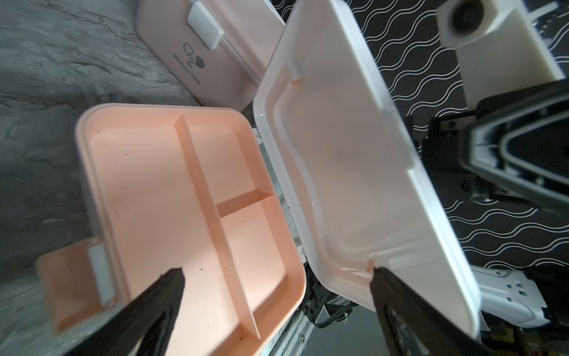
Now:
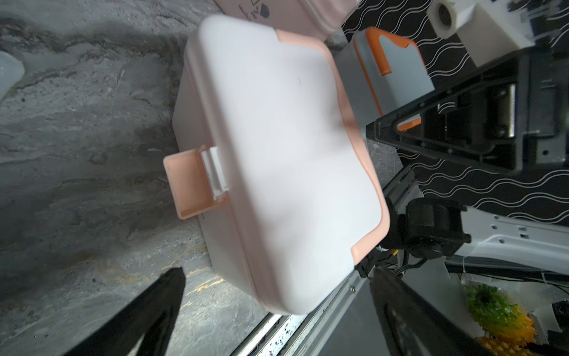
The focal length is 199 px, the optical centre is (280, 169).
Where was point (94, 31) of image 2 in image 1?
out of view
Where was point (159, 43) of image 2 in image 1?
[72, 93]
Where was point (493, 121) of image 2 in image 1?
moved
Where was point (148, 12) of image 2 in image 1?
[59, 59]
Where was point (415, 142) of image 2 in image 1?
moved
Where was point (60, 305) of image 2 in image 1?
out of view
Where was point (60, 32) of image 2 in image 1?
out of view
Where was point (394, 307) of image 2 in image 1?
on the gripper
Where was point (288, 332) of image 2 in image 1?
out of view
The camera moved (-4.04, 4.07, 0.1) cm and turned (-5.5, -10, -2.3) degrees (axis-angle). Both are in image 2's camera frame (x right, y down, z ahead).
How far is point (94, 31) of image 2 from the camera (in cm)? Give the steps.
In image 1: out of view, so can't triangulate
Depth by eye ≈ 23.4 cm
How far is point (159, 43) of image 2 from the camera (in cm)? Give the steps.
In image 1: (72, 93)
Lens distortion: small, but non-square pixels can throw off triangulation
Depth by eye ≈ 27.4 cm
